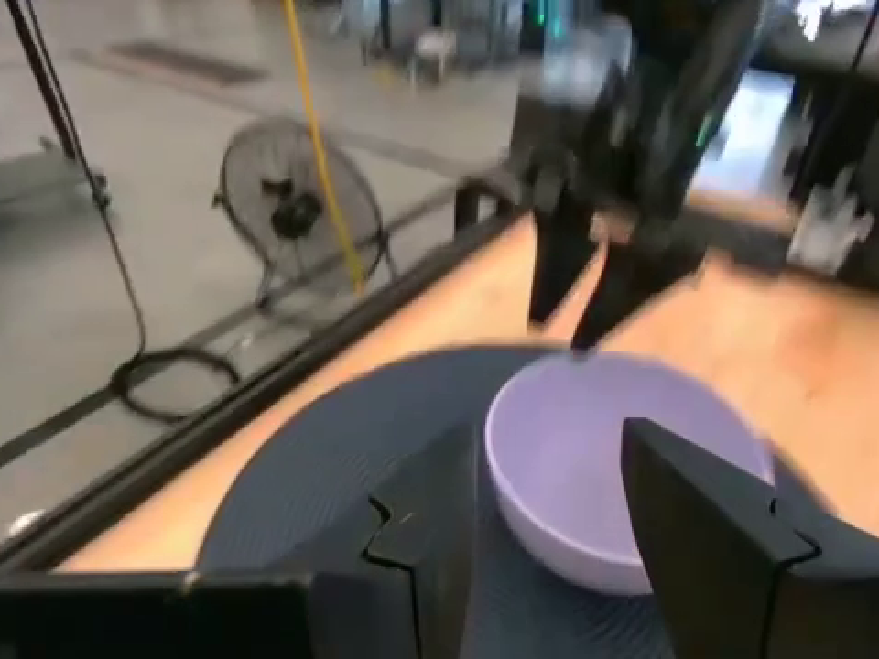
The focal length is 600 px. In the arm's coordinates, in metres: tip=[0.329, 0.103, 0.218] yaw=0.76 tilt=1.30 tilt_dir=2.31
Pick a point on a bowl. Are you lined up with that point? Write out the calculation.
Bowl: at (564, 403)
Spot straight below the gripper: below the picture
Gap right in the picture ≈ 0.049 m
Gap up in the picture ≈ 0.201 m
Picture right, in the arm's axes = (cos(yaw), sin(yaw)) = (cos(0.76), sin(0.76)) = (0.725, 0.689)
Picture up, in the arm's axes = (-sin(yaw), cos(yaw)) = (-0.689, 0.725)
Move = gap right × picture right + gap up × picture up = 0.049 × (0.725, 0.689) + 0.201 × (-0.689, 0.725) = (-0.103, 0.179) m
Target = tip + move = (0.329, 0.103) + (-0.103, 0.179) = (0.226, 0.282) m
Distance to move = √((-0.103)² + 0.179²) = 0.207 m
Lined up (within 0.02 m)? 0.207 ≥ 0.02, so no
